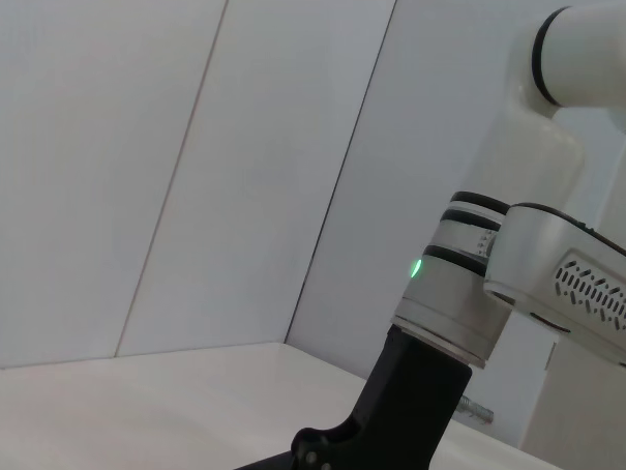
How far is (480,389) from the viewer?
913 mm

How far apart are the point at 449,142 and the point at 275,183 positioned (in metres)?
0.28

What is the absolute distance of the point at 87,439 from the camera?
19.93 inches

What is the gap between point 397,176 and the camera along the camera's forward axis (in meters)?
0.98

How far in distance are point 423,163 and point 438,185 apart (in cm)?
4.3

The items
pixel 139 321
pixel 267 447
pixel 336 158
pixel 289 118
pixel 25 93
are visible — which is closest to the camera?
pixel 25 93

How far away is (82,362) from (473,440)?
0.51 meters

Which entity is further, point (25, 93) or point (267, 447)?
point (267, 447)

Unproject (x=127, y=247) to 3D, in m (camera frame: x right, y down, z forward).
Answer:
(-0.193, 0.014, 0.660)

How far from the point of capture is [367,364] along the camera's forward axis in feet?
3.20

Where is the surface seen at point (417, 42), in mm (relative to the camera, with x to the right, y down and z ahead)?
(163, -300, 989)

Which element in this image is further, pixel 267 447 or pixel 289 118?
pixel 289 118

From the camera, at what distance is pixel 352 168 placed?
3.319 feet

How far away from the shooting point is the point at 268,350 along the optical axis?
95.3 cm

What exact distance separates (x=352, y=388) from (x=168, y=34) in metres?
0.54

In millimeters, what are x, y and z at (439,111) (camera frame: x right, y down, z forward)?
(193, -190, 968)

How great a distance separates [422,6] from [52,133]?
653 millimetres

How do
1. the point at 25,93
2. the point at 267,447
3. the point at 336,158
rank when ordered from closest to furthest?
the point at 25,93, the point at 267,447, the point at 336,158

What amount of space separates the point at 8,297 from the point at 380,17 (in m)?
0.68

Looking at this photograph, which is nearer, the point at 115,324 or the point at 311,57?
the point at 115,324

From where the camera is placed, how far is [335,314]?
1002mm

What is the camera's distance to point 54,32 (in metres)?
0.52

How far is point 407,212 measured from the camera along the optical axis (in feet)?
3.19
